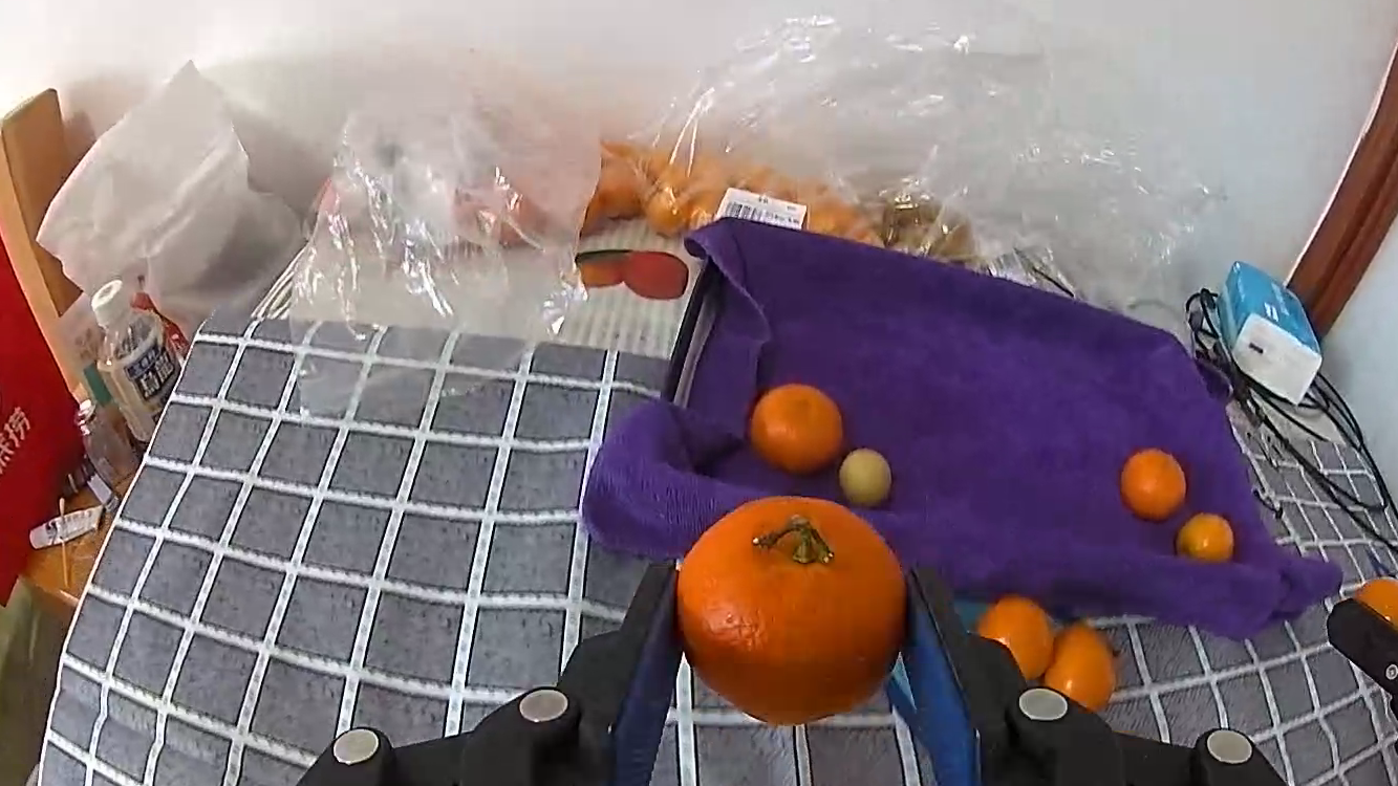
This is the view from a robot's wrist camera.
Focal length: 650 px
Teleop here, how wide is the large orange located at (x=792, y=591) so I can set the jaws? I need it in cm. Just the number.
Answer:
3.7
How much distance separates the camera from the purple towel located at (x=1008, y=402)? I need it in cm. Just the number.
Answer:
35.9
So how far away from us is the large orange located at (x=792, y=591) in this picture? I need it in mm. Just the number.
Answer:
97
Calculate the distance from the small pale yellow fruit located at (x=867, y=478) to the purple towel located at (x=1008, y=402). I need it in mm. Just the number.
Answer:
130
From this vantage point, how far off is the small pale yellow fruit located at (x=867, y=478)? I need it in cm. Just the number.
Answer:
27.5
